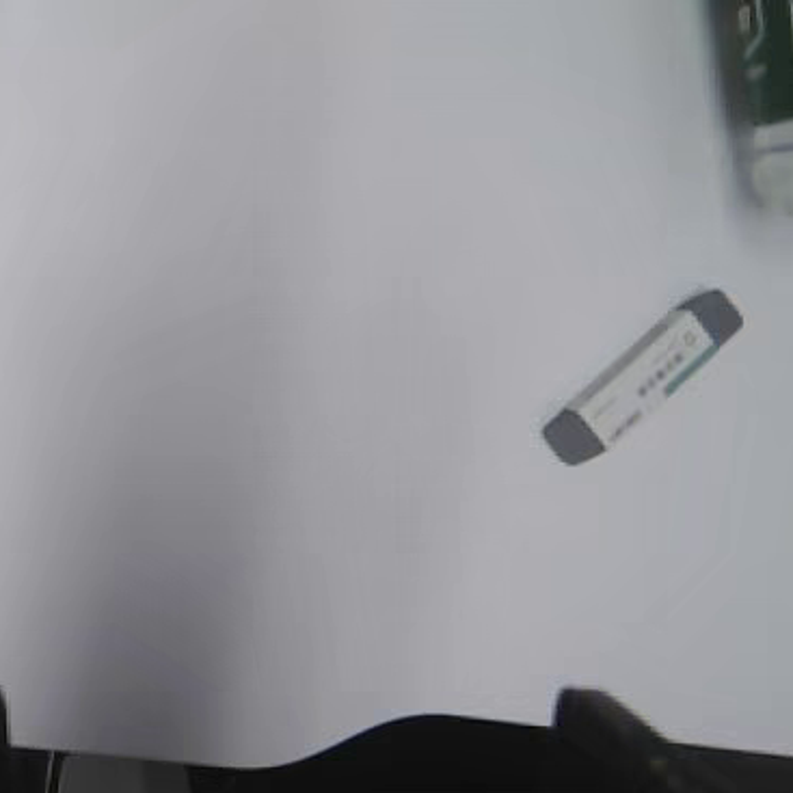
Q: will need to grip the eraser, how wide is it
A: 1.9 centimeters
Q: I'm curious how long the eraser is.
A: 6.6 centimeters
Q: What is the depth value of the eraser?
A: 31.6 centimeters
